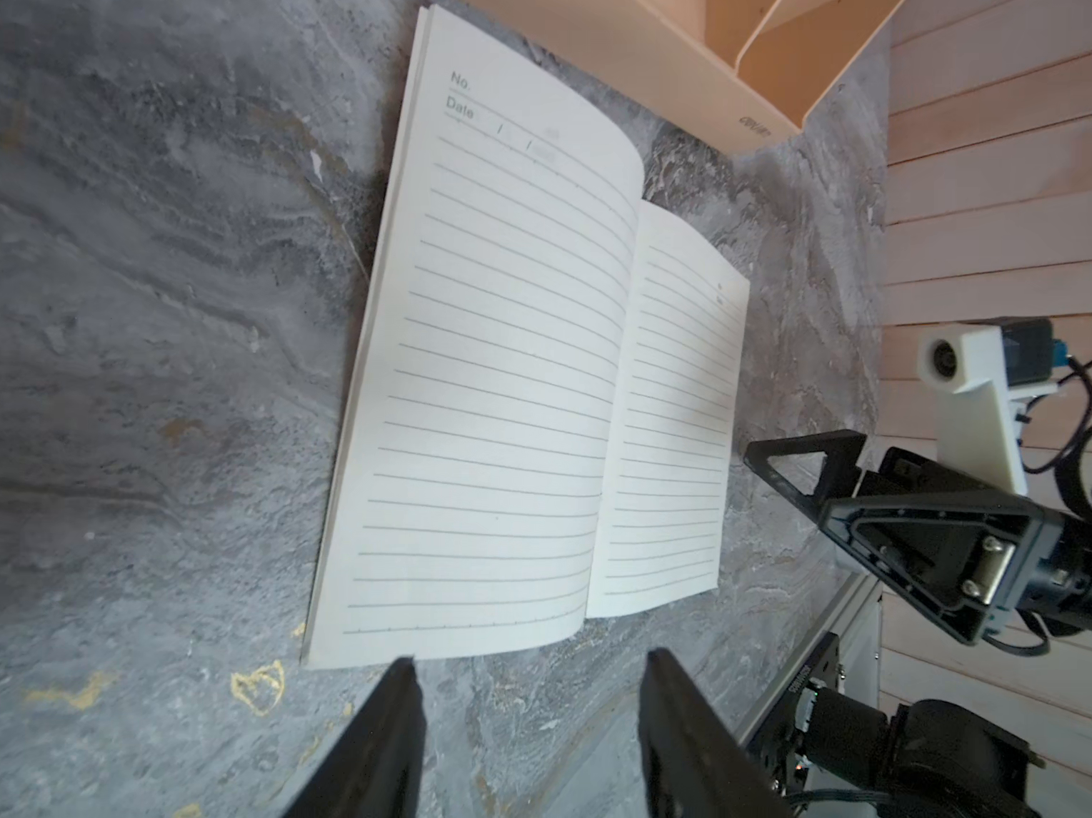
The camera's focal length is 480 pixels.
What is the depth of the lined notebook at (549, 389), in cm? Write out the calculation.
Real size ~ 22.8 cm
Opposite edges: (503, 650), (599, 112)
Size in pixels = sqrt((599 - 503)**2 + (650 - 112)**2) = 546 px
Distance = focal length * real size / size in pixels = 480 * 22.8 / 546 = 20.0 cm
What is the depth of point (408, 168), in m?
0.162
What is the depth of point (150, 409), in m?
0.120
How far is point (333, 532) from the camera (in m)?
0.152
